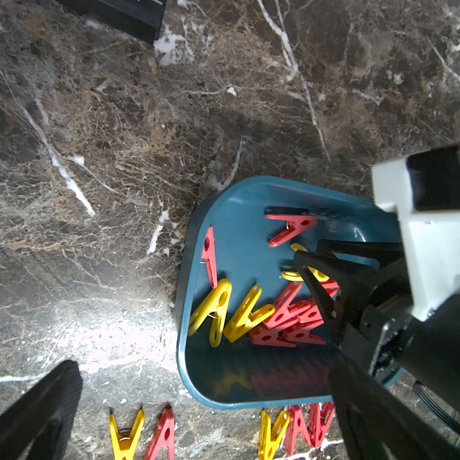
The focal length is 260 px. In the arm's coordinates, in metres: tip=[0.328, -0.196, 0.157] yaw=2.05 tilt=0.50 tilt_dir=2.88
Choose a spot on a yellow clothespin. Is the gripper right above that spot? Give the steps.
Yellow clothespin: pixel (214, 304)
Spot straight below the gripper: (147, 267)
Offset right in the image ≈ 0.056 m
Offset up in the image ≈ -0.033 m
Image right, in the arm's axes = (cos(yaw), sin(yaw)) = (cos(2.05), sin(2.05)) = (-0.461, 0.887)
Image up, in the arm's axes = (-sin(yaw), cos(yaw)) = (-0.887, -0.461)
Move = offset right × image right + offset up × image up = 0.056 × (-0.461, 0.887) + (-0.033) × (-0.887, -0.461) = (0.003, 0.065) m
Goal = tip + move = (0.328, -0.196) + (0.003, 0.065) = (0.331, -0.131) m
Length of the move = √(0.003² + 0.065²) = 0.065 m
Lined up (within 0.02 m)? 0.065 ≥ 0.02, so no
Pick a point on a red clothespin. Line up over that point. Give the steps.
Red clothespin: pixel (299, 224)
Spot straight below the gripper: (147, 267)
Offset right in the image ≈ 0.146 m
Offset up in the image ≈ 0.031 m
Image right, in the arm's axes = (cos(yaw), sin(yaw)) = (cos(2.05), sin(2.05)) = (-0.461, 0.887)
Image up, in the arm's axes = (-sin(yaw), cos(yaw)) = (-0.887, -0.461)
Move = offset right × image right + offset up × image up = 0.146 × (-0.461, 0.887) + 0.031 × (-0.887, -0.461) = (-0.095, 0.115) m
Goal = tip + move = (0.328, -0.196) + (-0.095, 0.115) = (0.233, -0.081) m
Length of the move = √((-0.095)² + 0.115²) = 0.149 m
Lined up before the move (within 0.02 m)? 0.149 ≥ 0.02, so no
